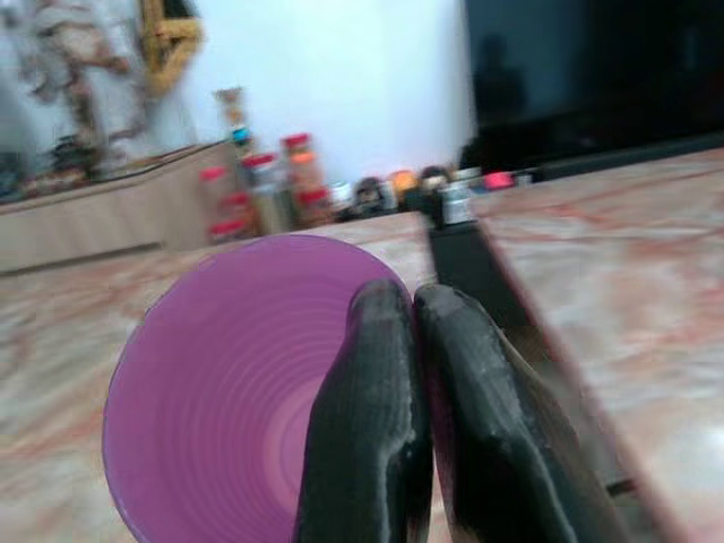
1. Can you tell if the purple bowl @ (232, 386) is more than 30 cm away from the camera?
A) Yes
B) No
B
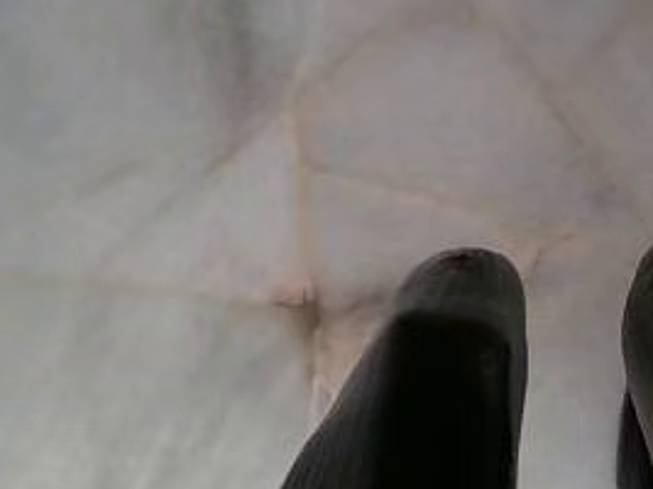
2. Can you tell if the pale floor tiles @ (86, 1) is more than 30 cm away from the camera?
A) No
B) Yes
B
